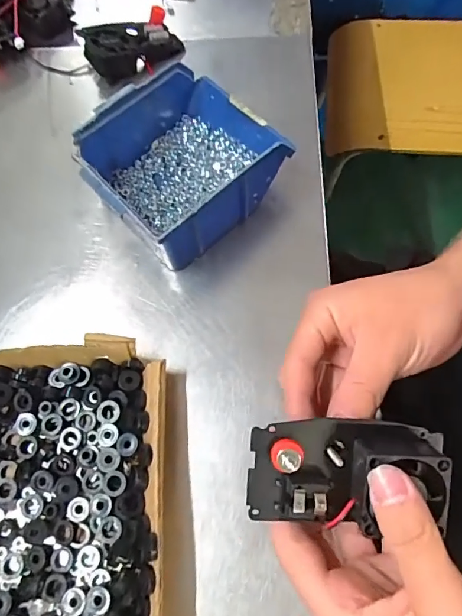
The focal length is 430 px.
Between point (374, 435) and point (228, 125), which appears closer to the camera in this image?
point (374, 435)

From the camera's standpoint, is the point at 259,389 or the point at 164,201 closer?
the point at 259,389

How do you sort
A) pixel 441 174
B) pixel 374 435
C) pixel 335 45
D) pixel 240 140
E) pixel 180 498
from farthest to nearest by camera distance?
pixel 441 174 → pixel 335 45 → pixel 240 140 → pixel 180 498 → pixel 374 435

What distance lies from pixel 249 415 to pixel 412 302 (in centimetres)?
13.9

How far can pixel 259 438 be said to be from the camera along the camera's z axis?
0.710ft

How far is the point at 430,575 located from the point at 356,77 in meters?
1.126

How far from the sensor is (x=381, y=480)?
0.641 ft

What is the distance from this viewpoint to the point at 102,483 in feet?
0.935

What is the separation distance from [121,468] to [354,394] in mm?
162

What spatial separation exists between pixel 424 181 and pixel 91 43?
1.085 meters

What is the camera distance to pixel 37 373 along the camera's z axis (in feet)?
1.028

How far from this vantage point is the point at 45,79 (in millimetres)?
445

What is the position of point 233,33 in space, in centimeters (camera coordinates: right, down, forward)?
(0.3, -28.8, 45.4)

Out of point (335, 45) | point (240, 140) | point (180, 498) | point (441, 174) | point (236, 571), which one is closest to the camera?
point (236, 571)

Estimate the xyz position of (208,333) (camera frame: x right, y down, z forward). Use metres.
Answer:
(-0.018, 0.020, 0.334)

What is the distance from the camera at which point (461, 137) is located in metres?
0.804

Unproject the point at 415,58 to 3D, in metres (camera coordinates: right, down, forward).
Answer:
(0.432, -0.584, 1.014)

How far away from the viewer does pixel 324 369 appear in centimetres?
27.9

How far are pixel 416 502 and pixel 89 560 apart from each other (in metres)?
0.207

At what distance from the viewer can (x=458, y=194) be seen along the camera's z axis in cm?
124.9

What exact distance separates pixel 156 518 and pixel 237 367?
4.48 inches

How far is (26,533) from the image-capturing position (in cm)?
28.2

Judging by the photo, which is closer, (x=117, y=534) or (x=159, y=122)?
(x=117, y=534)
